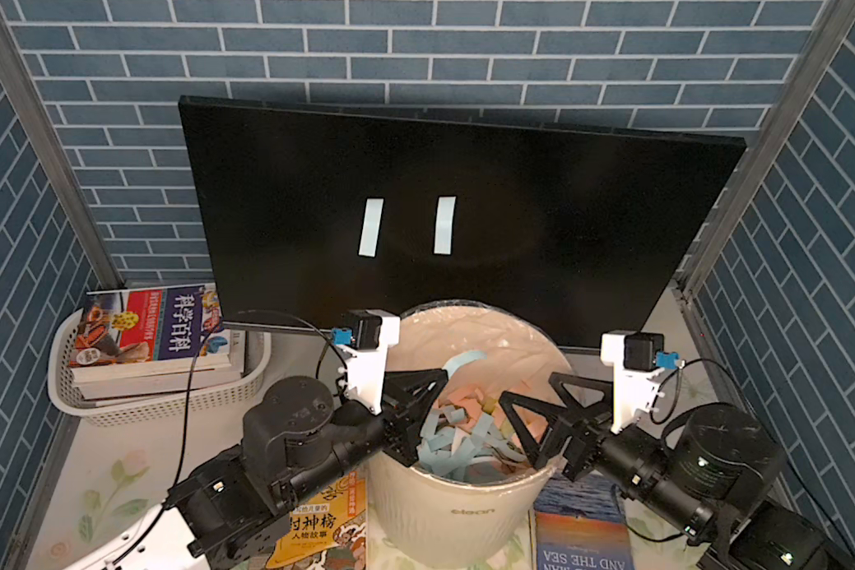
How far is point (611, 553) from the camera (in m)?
0.876
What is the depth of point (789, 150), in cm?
98.7
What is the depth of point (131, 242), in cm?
118.7
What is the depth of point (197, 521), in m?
0.482
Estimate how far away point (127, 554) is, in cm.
45.7
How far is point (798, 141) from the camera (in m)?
0.966
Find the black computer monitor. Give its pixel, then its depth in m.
(380, 211), 0.734 m
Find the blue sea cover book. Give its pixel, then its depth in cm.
(583, 559), 86.4 cm
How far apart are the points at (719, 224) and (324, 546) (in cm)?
91.8
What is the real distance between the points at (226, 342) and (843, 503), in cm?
95.1
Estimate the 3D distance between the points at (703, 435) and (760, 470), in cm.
4.4
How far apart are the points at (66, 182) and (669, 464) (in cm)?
102.0
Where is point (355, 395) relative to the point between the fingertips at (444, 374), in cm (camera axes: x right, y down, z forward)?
-9.2, 1.7, -4.4
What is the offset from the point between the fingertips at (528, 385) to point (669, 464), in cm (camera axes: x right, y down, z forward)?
9.0, 5.7, -12.1
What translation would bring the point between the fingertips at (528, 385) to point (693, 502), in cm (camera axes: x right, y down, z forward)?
10.9, 8.9, -12.4
